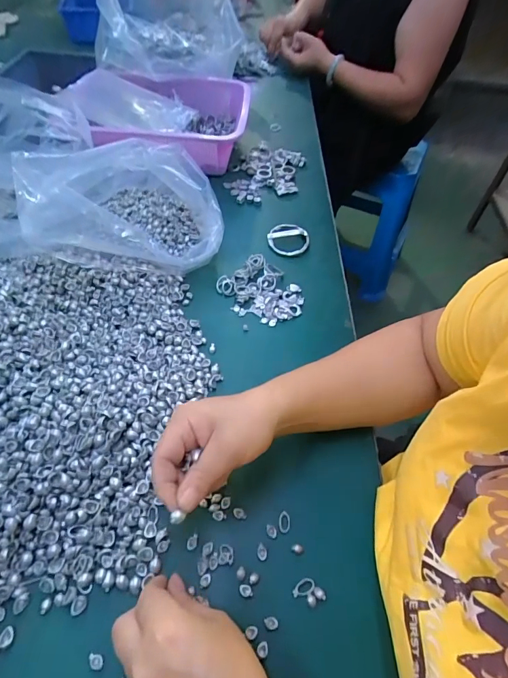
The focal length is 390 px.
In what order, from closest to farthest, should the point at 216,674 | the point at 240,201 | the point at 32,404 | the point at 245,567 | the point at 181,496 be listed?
the point at 216,674 → the point at 181,496 → the point at 245,567 → the point at 32,404 → the point at 240,201

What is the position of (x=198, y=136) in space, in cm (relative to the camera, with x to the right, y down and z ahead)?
(-8.0, -29.3, 55.8)

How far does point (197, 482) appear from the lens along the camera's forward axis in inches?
10.78

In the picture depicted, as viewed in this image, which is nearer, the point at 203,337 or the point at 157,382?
the point at 157,382

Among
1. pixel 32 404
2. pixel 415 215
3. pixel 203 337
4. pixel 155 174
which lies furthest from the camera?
pixel 415 215

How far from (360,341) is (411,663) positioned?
0.787 ft

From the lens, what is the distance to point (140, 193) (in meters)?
0.528

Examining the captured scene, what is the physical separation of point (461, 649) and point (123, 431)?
29.4 centimetres

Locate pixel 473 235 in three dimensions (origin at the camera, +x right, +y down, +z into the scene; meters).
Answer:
(0.890, -0.421, 1.565)

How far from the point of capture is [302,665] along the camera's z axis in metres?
0.278

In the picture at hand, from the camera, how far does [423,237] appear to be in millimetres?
1526

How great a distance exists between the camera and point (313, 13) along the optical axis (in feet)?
2.650

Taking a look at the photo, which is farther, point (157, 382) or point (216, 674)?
point (157, 382)

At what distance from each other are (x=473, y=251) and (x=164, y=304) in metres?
1.508

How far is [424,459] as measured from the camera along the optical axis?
264 millimetres

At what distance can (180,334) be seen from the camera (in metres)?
0.443

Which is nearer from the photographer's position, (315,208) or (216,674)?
(216,674)

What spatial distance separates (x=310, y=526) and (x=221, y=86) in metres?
0.690

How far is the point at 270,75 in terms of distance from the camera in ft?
2.662

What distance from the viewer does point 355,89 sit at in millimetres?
778

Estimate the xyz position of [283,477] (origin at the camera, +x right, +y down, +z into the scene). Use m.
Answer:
(0.028, 0.129, 0.359)

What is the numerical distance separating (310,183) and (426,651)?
0.599 m

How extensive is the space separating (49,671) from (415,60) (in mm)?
973
